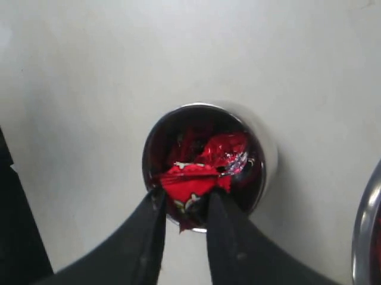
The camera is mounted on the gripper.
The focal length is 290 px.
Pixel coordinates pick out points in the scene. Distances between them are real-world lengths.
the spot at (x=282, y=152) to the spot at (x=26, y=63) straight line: 10 inches
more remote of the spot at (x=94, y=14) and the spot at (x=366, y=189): the spot at (x=94, y=14)
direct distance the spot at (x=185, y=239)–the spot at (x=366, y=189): 5 inches
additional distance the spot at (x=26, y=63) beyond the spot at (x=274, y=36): 3 inches
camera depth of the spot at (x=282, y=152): 8 inches
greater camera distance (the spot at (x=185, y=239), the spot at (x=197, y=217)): the spot at (x=185, y=239)
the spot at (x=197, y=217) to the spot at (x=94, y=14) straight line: 8 inches
